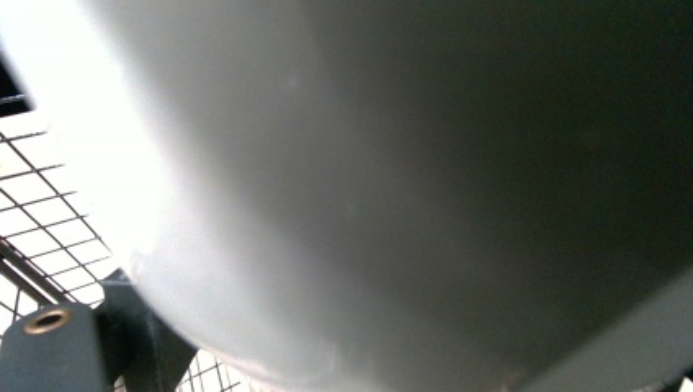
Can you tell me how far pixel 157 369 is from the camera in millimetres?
70

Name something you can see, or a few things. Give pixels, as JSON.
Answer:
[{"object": "cup", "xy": [409, 178]}]

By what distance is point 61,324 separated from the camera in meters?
0.062

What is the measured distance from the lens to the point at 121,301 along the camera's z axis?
0.223 feet

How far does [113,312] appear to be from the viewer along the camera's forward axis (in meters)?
0.069

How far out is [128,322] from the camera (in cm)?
6.9

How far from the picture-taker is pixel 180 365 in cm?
7.6

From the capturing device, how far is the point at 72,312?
0.210ft
